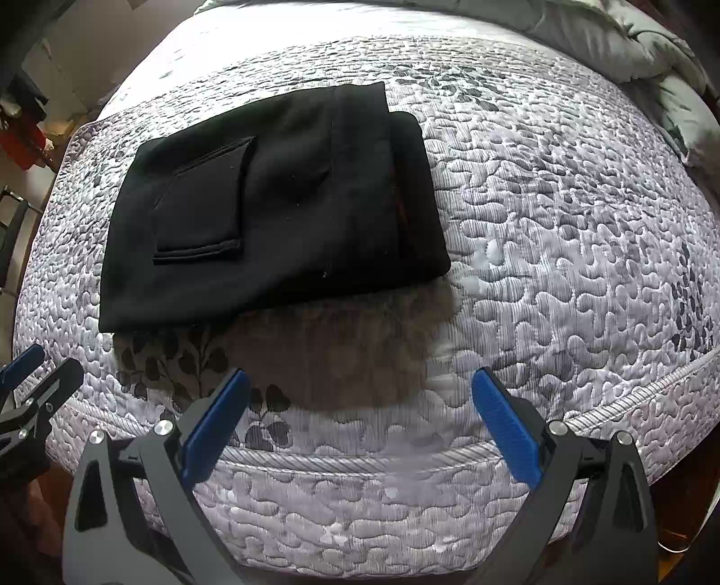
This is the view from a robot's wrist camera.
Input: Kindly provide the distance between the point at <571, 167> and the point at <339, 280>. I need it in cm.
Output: Approximately 28.2 centimetres.
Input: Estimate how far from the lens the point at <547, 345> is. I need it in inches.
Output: 6.9 inches from the camera.
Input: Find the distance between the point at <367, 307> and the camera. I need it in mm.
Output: Estimated at 192 millimetres.
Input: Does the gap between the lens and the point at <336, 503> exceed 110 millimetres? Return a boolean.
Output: true
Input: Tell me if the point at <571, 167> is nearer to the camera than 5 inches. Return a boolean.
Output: false
